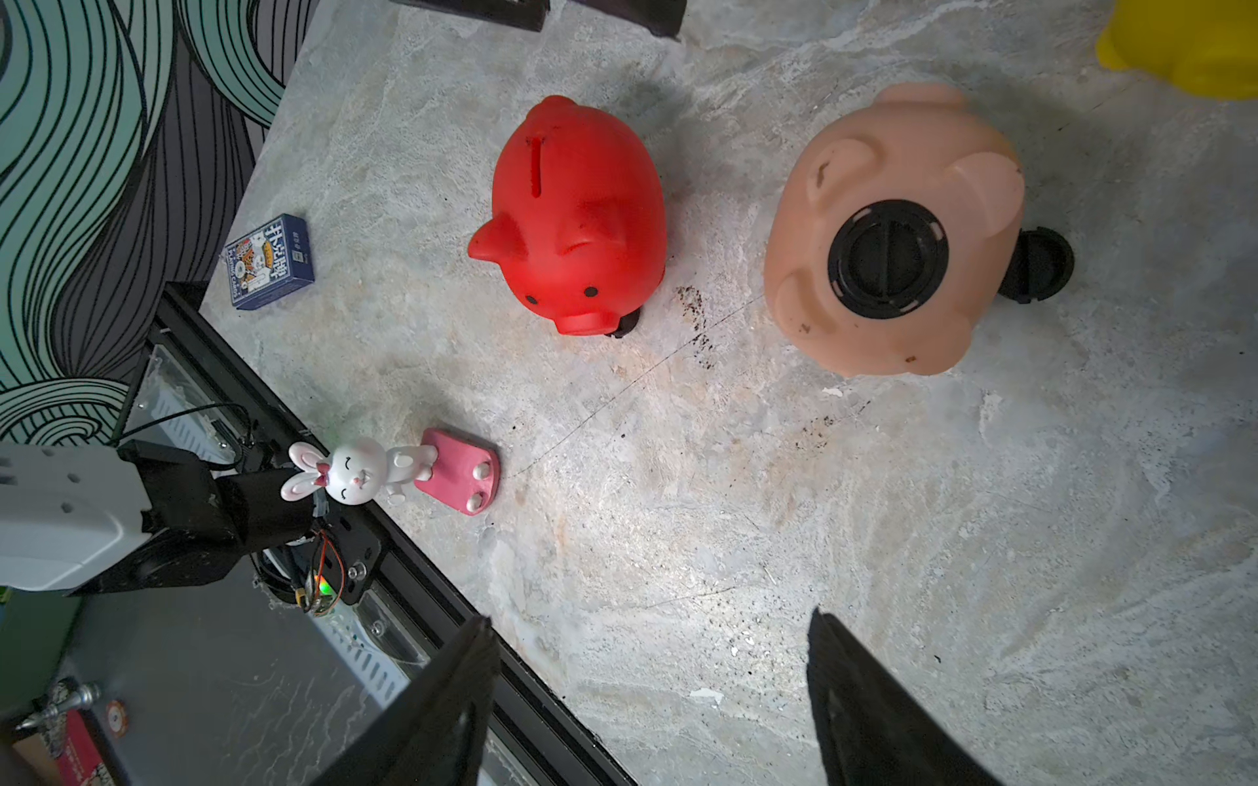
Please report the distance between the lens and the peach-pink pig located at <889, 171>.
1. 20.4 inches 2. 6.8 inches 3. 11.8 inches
2

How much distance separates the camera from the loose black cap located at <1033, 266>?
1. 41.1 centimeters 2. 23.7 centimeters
2

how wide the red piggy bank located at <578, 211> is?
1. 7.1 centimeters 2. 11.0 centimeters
2

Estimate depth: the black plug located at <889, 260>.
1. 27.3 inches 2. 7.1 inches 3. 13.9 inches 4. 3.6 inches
2

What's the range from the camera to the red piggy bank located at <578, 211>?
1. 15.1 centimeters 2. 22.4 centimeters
2

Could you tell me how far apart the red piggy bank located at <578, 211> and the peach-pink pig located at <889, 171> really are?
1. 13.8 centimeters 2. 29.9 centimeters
1

